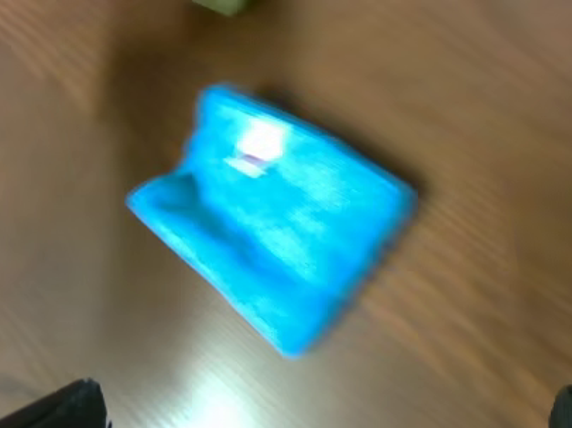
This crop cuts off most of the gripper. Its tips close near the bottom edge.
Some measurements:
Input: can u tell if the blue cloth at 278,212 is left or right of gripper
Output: left
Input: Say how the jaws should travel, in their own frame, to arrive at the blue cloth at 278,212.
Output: left 3.0 centimeters, then down 2.7 centimeters, then forward 20.4 centimeters
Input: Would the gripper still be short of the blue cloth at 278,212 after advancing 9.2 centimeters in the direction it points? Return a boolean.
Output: true
